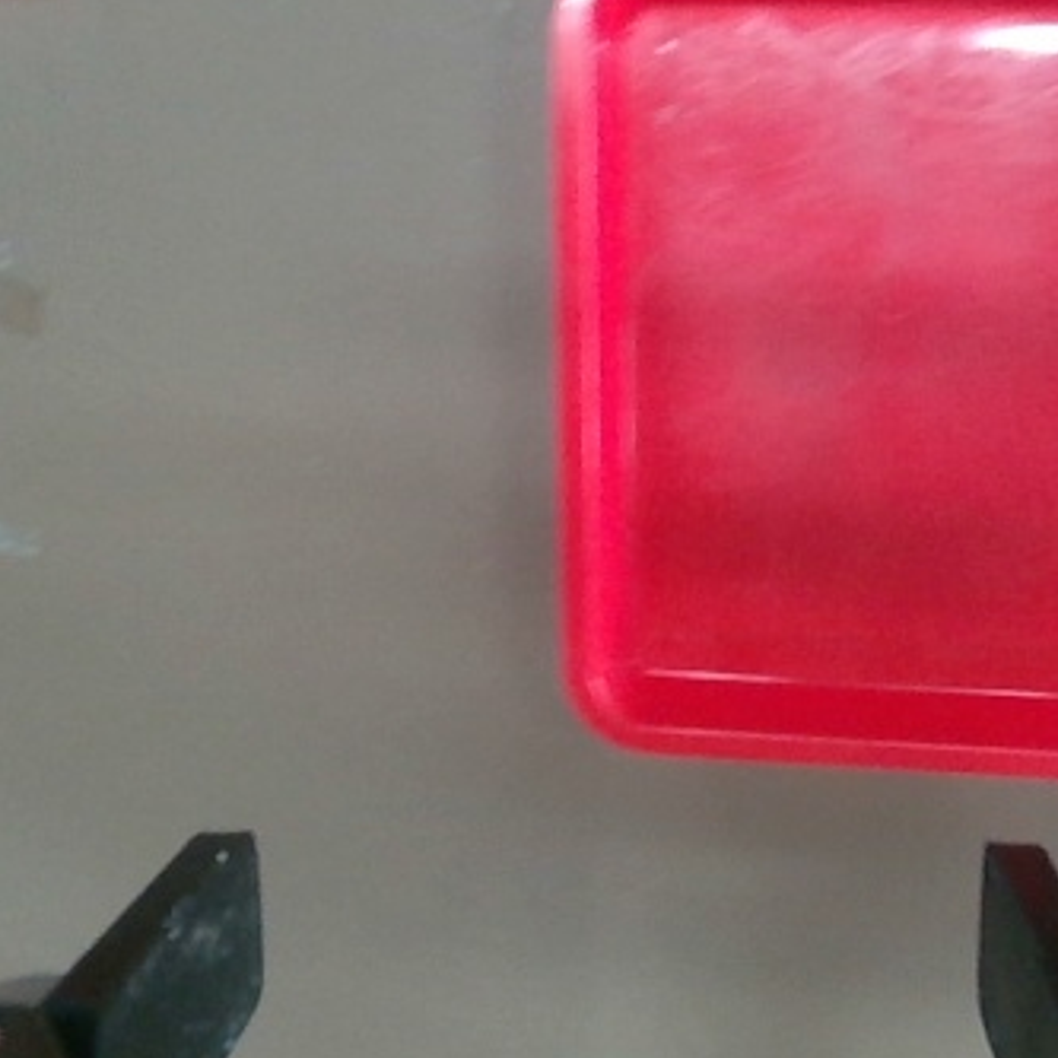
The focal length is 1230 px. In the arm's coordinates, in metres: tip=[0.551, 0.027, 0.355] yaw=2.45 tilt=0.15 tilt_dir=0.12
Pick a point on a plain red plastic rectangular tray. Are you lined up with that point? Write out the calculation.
Plain red plastic rectangular tray: at (913, 201)
Where the gripper would land: (769, 369)
Gap right in the picture ≈ 0.058 m
Gap up in the picture ≈ 0.069 m
Picture right, in the arm's axes = (cos(yaw), sin(yaw)) = (cos(2.45), sin(2.45)) = (-0.770, 0.638)
Picture up, in the arm's axes = (-sin(yaw), cos(yaw)) = (-0.638, -0.770)
Move = gap right · picture right + gap up · picture up = 0.058 · (-0.770, 0.638) + 0.069 · (-0.638, -0.770) = (-0.089, -0.016) m
New position = tip + move = (0.551, 0.027) + (-0.089, -0.016) = (0.462, 0.011) m
Length of the move = √((-0.089)² + (-0.016)²) = 0.090 m
Lined up (within 0.02 m)? 0.090 ≥ 0.02, so no
